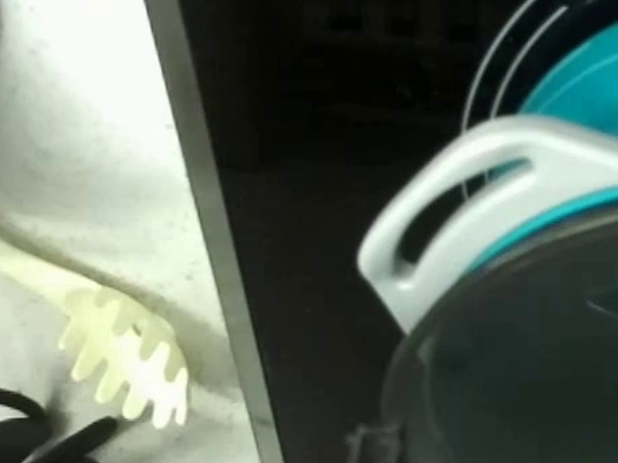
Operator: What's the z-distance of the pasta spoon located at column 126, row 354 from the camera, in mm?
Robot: 335 mm
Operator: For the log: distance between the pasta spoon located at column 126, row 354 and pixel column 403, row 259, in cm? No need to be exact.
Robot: 17 cm
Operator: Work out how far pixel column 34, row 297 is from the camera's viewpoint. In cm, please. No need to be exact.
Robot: 36 cm
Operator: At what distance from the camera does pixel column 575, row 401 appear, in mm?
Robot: 171 mm
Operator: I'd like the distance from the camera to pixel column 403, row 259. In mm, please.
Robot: 182 mm
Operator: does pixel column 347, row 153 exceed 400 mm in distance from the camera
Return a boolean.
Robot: false
